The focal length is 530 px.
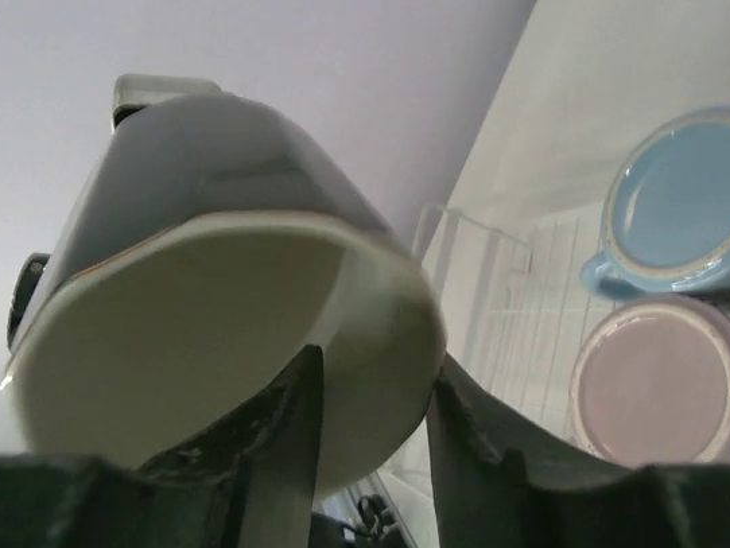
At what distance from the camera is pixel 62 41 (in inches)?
23.72

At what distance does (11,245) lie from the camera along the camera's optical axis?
64.9 cm

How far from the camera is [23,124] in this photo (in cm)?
61.5

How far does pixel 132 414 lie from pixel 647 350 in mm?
242

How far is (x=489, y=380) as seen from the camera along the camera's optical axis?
55.9cm

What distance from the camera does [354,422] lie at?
0.443 ft

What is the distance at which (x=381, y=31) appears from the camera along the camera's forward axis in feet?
2.335

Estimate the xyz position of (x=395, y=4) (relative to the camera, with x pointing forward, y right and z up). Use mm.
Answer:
(706, 41, 358)

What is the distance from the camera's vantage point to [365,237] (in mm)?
93

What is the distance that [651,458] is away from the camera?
24.4cm

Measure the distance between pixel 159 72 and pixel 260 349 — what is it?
593 mm

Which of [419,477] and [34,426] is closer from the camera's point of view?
[34,426]

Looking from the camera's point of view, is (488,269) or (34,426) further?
(488,269)

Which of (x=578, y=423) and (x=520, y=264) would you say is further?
(x=520, y=264)

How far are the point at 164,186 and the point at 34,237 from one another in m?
0.663

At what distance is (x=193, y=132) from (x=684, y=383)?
239 mm

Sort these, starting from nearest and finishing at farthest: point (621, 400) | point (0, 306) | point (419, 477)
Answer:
1. point (621, 400)
2. point (419, 477)
3. point (0, 306)

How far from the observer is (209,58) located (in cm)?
65.6

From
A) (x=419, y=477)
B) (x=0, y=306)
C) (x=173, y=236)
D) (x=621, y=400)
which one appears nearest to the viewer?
(x=173, y=236)

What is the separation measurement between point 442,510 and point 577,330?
40.4 cm

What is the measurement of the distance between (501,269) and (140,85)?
46.5 cm

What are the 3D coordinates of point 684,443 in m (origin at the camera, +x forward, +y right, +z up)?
(0.232, 0.147, -0.078)

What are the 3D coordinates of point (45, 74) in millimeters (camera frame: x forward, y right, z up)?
(607, -360, 224)
